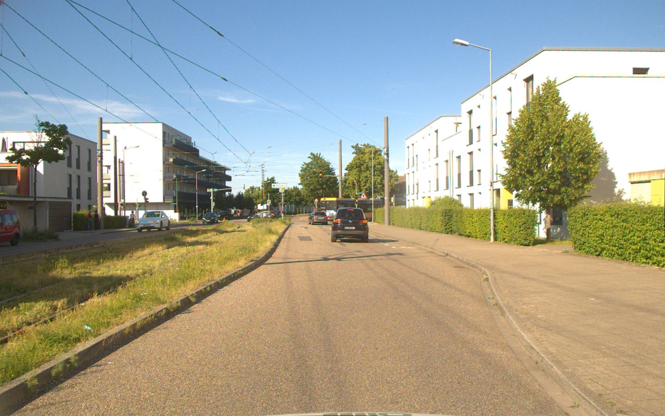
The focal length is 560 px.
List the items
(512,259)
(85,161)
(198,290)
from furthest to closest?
(85,161) → (512,259) → (198,290)

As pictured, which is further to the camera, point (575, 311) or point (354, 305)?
point (354, 305)

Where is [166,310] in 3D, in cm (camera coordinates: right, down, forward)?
(-238, 140, 777)

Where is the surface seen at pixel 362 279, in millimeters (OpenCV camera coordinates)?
(543, 1583, 12373)

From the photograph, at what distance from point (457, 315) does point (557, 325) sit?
65.9 inches

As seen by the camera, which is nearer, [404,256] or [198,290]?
[198,290]

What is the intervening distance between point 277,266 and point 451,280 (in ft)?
15.5

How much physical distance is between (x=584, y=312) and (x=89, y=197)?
6056 centimetres

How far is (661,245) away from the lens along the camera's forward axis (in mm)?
13525

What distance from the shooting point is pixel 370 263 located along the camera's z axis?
649 inches

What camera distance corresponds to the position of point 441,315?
829 centimetres

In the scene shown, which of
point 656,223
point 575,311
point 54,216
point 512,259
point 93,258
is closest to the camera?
point 575,311

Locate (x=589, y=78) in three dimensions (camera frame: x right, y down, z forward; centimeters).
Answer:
(1128, -536, 2508)

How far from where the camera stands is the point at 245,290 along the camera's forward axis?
1052 centimetres

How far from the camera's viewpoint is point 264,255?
17.1 meters

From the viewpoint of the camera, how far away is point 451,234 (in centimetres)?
3206

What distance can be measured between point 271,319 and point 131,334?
193cm

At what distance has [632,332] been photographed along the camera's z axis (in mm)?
6450

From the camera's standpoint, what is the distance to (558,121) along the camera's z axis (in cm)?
2214

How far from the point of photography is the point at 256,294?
10090 mm

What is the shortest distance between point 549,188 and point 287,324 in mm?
18710

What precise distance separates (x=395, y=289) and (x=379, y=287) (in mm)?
451

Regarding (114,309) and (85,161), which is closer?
(114,309)
